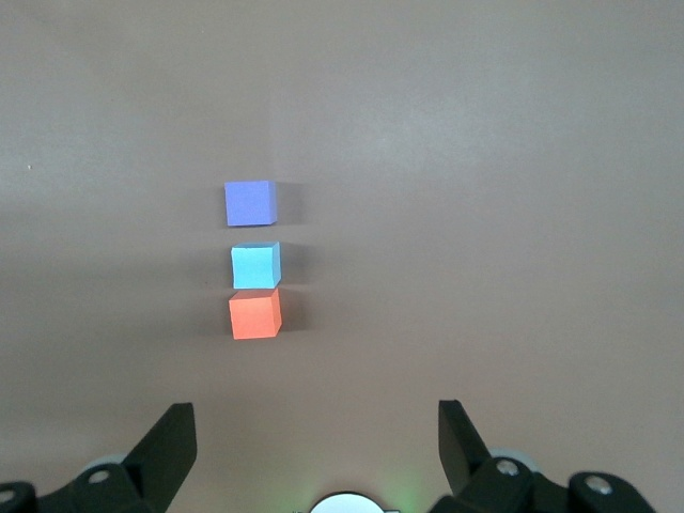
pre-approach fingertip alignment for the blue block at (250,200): Left 0.115 metres / up 0.092 metres
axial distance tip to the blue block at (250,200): 0.421 metres
